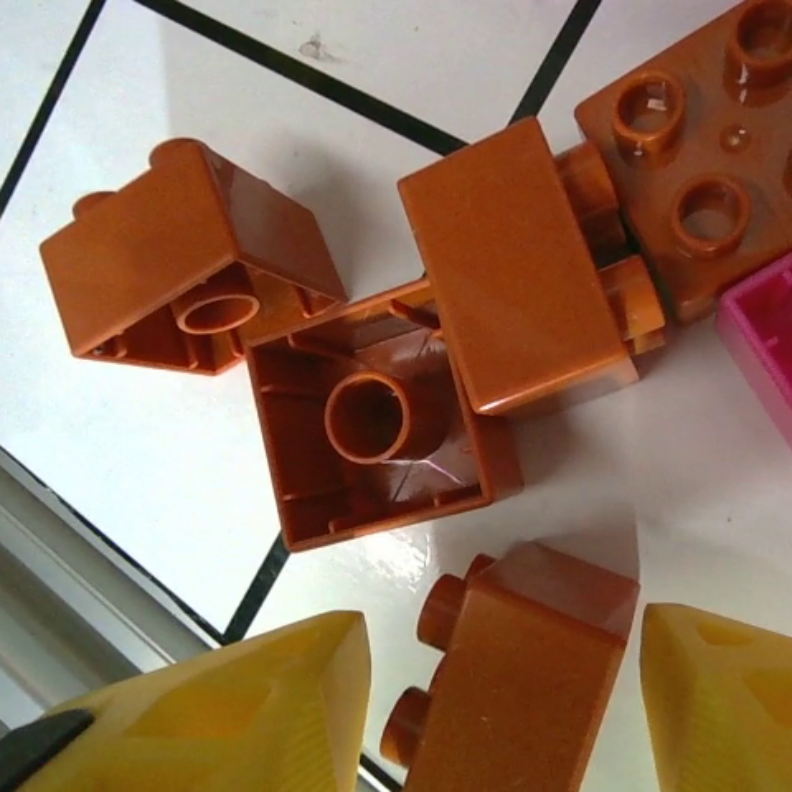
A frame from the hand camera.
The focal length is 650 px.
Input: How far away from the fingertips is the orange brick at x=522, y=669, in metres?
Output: 0.017 metres
